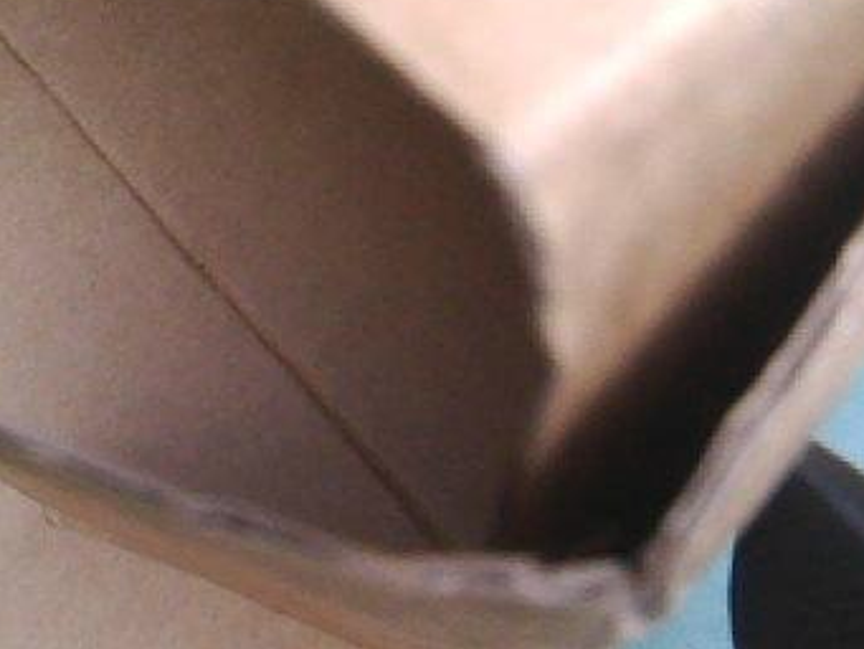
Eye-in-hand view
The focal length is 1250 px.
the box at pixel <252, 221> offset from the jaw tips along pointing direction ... 13 centimeters
